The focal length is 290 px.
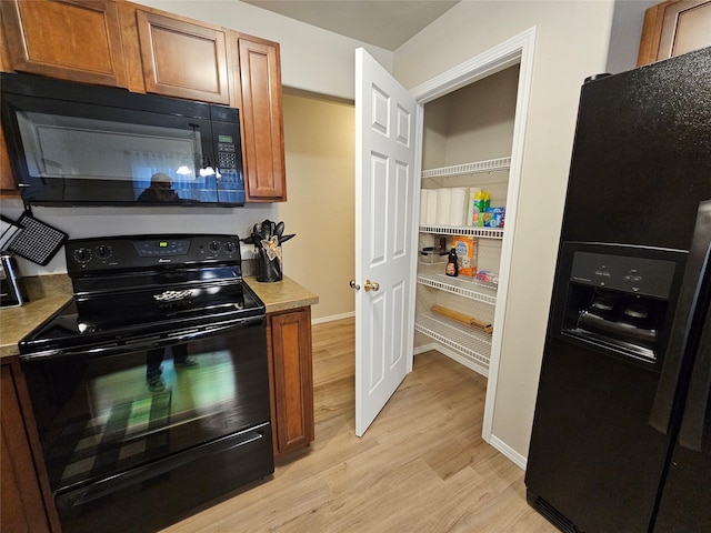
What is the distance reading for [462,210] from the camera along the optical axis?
2061 mm

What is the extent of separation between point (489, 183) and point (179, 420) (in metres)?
2.35

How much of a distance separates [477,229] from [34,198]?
2069 mm

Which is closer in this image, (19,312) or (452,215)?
(19,312)

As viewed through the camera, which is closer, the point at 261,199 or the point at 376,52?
the point at 261,199

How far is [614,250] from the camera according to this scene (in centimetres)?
95

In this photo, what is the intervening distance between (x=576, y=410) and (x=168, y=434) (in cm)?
159

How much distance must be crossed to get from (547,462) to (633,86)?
141 centimetres

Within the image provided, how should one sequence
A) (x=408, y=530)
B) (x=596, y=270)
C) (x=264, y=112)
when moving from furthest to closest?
(x=264, y=112)
(x=408, y=530)
(x=596, y=270)

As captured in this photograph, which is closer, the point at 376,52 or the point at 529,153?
the point at 529,153

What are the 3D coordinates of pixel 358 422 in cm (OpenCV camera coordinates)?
(2, 90, 169)

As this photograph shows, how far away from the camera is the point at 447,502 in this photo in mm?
1357

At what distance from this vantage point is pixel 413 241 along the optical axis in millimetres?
2191

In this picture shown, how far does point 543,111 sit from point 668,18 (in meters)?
0.49

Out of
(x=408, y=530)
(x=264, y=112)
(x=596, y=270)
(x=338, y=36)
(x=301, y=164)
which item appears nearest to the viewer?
(x=596, y=270)

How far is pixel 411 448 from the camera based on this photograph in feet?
5.45

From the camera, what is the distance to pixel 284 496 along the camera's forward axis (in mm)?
1377

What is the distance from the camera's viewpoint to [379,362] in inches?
71.9

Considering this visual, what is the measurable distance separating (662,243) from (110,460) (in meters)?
1.99

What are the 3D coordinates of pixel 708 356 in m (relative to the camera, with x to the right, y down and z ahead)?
(0.90, 0.23, 0.74)

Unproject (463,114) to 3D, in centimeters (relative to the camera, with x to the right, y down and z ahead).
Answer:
(86, -121, 233)

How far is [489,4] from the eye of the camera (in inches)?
57.2

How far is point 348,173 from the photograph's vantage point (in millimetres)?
3375
